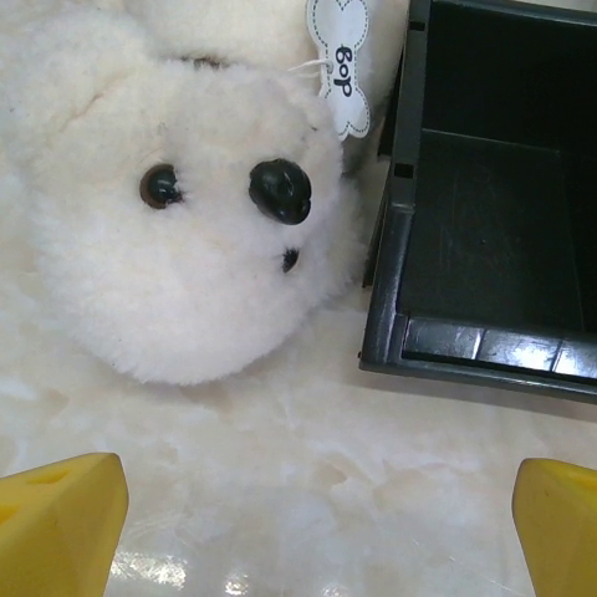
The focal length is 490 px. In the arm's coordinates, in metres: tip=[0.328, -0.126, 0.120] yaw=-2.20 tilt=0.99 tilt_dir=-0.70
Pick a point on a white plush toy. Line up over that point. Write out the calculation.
White plush toy: at (173, 133)
Spot straight below the gripper: (290, 534)
Error right in the picture ≈ -0.043 m
Error up in the picture ≈ 0.096 m
Picture right, in the arm's axes = (cos(yaw), sin(yaw)) = (cos(-2.20), sin(-2.20)) = (-0.589, -0.808)
Picture up, in the arm's axes = (-sin(yaw), cos(yaw)) = (0.808, -0.589)
Move = error right × picture right + error up × picture up = -0.043 × (-0.589, -0.808) + 0.096 × (0.808, -0.589) = (0.103, -0.022) m
Goal = tip + move = (0.328, -0.126) + (0.103, -0.022) = (0.431, -0.148) m
Distance to move = √(0.103² + (-0.022)²) = 0.105 m
Already lined up (within 0.02 m)? 0.105 ≥ 0.02, so no
